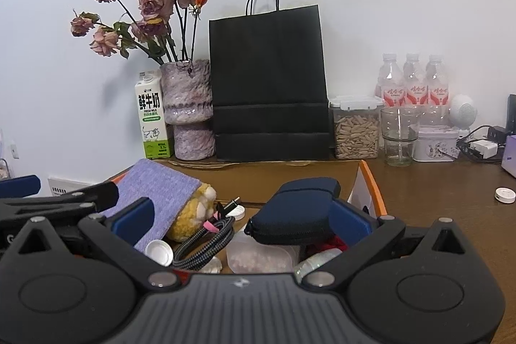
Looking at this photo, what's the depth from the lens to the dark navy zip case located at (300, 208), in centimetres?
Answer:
21.6 centimetres
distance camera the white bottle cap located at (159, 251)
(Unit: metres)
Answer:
0.252 metres
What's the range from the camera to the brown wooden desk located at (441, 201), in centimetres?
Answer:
31.5 centimetres
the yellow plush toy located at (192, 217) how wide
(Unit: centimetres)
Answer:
2.9 centimetres
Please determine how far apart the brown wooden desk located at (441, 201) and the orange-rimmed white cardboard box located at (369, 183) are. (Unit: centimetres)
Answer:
17.3 centimetres
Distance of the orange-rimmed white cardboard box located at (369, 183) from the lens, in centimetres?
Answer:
26.9 centimetres
